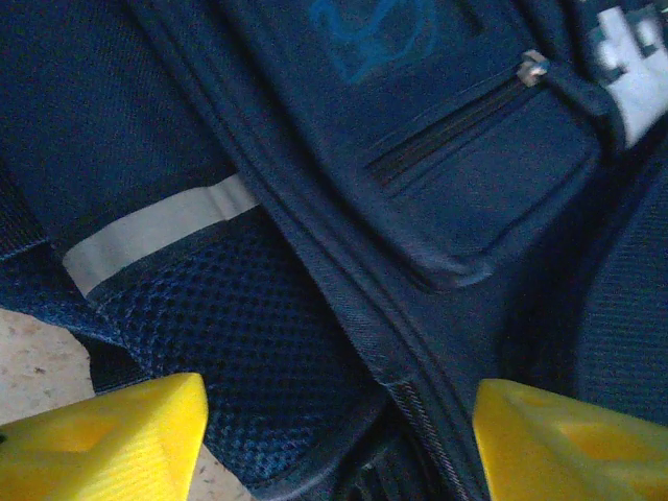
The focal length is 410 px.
Prompt: farther from camera: the surface at (x=636, y=141) or the surface at (x=153, y=347)?
Response: It would be the surface at (x=636, y=141).

Prompt: I need the depth offset of the surface at (x=170, y=46) relative to the surface at (x=531, y=404), please.
Response: Approximately 3 centimeters.

Prompt: What depth would a depth sensor at the camera report for the surface at (x=395, y=380)?
Response: Its depth is about 11 centimeters.

Prompt: What's the as-the-crow-flies distance from the surface at (x=209, y=312) to the surface at (x=636, y=141)?
Response: roughly 19 centimeters

Prompt: Has the surface at (x=438, y=225) got more than 5 centimeters of space between it and the camera?
Response: yes

Prompt: From this vantage point, how far off is the surface at (x=209, y=312)?
Response: The surface at (x=209, y=312) sits about 10 centimeters away.

